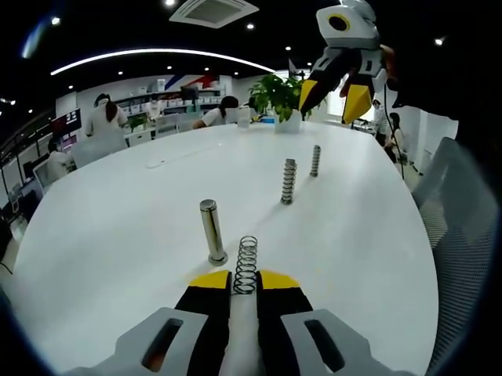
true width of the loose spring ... 0.016 m
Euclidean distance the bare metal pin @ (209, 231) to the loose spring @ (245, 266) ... 0.044 m
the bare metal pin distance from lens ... 0.115 m
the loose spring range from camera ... 0.128 m
